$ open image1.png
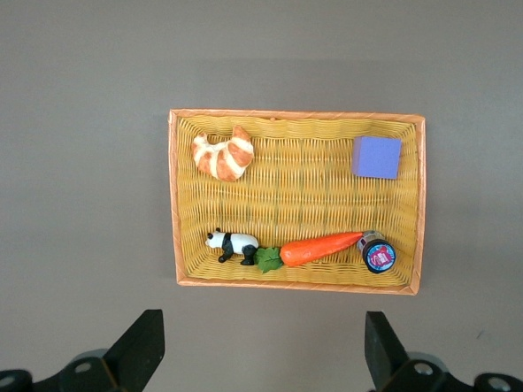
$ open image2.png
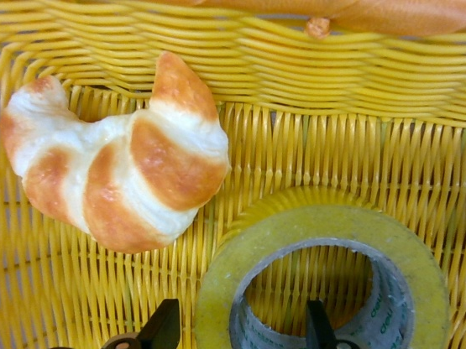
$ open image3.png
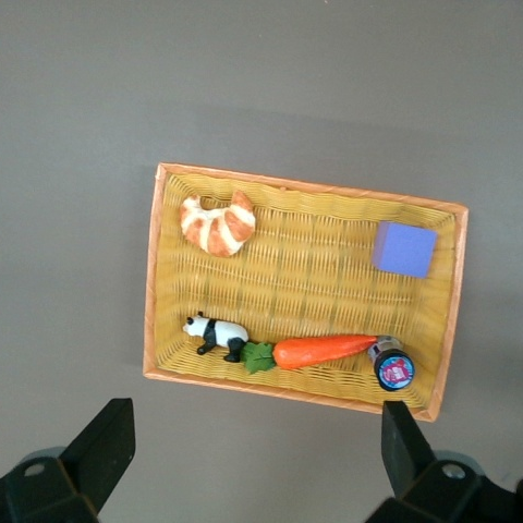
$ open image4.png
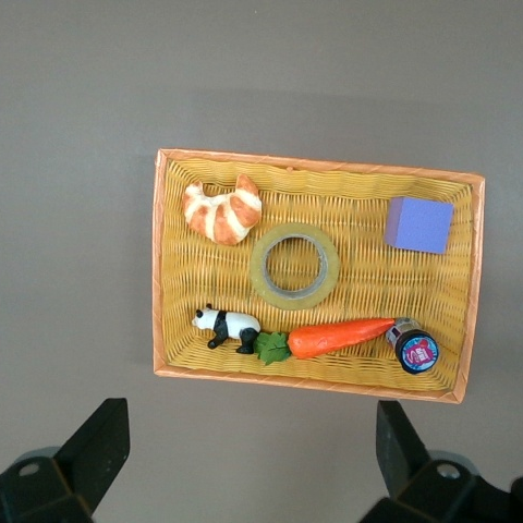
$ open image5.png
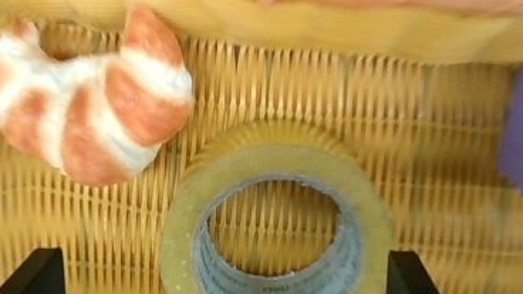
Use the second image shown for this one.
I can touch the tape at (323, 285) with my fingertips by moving 2 inches right, 0 inches up and 1 inch forward.
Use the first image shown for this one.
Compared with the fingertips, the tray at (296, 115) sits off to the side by 1 inch right.
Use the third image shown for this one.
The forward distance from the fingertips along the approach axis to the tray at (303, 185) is 15 inches.
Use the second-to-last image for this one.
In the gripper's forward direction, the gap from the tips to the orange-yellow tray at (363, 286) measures 16 inches.
